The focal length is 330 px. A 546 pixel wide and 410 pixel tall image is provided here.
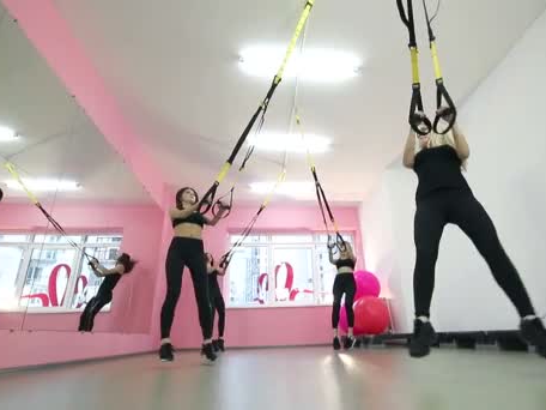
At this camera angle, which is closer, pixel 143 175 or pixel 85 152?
pixel 85 152

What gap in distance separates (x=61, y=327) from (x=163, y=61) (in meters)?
2.91

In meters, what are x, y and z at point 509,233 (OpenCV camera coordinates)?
(2.42, 0.29, 3.19)

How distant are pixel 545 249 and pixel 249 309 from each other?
205 inches

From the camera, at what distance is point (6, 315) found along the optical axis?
2551mm

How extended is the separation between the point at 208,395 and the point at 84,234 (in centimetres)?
291

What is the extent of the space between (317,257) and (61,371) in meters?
5.48

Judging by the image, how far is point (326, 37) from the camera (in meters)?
3.41

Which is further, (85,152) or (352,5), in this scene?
(85,152)

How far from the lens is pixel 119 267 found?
4.49m

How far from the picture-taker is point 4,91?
9.22 ft

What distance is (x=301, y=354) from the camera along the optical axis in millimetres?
3688

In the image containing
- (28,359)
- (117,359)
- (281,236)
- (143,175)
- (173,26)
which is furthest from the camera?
(281,236)

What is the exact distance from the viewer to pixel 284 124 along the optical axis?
485 centimetres

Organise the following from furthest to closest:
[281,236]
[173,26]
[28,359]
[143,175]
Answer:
[281,236]
[143,175]
[173,26]
[28,359]

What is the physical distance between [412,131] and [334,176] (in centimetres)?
457

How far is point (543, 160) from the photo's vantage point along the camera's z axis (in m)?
2.85

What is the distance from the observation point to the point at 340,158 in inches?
229

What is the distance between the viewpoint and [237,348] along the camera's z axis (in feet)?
20.6

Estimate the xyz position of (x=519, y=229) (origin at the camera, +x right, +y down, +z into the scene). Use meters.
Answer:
(2.43, 0.24, 3.07)

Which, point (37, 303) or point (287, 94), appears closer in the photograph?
point (37, 303)

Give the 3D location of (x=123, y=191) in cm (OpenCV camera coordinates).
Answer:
(-209, -20, 480)

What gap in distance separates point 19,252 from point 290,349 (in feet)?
12.3
